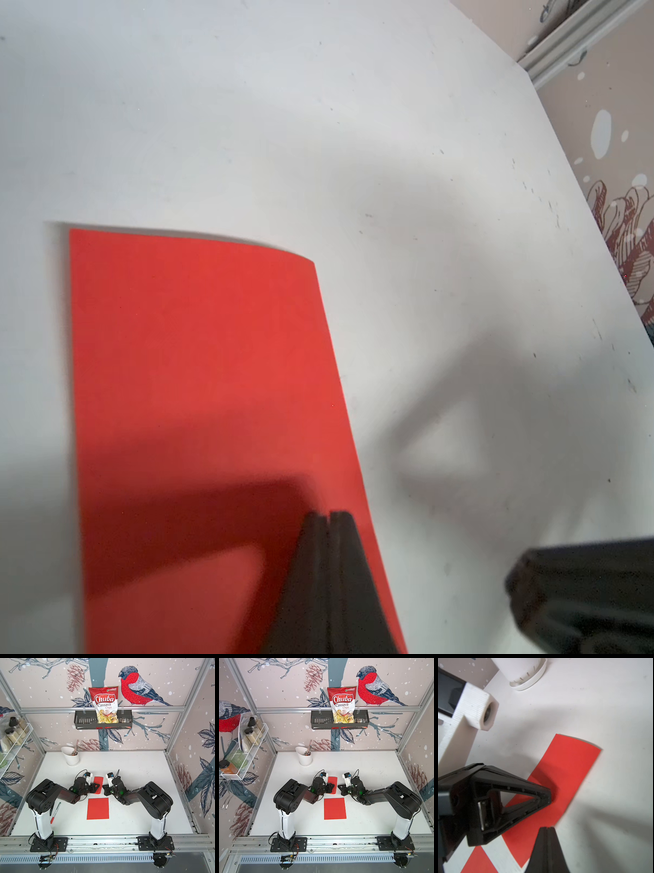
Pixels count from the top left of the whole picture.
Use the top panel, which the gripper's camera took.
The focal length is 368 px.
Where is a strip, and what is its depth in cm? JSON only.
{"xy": [200, 351], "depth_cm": 9.7}
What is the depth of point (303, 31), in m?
0.19
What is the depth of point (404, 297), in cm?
16.5
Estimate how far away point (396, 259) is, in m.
0.17
